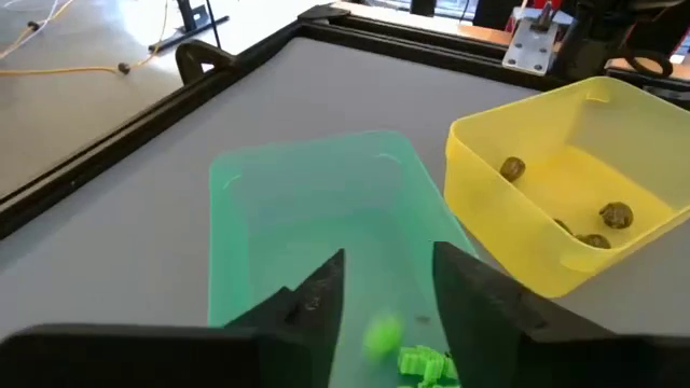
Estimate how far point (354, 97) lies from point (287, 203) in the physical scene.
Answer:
About 18.7 centimetres.
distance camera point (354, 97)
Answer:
The camera is 39.0 centimetres from point (354, 97).
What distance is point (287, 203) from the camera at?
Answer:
25.2 centimetres.
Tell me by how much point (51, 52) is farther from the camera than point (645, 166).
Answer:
It's 202.3 centimetres farther away.
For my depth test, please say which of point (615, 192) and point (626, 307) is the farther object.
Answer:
Point (615, 192) lies farther out.
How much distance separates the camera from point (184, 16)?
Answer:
Its depth is about 253.0 centimetres.
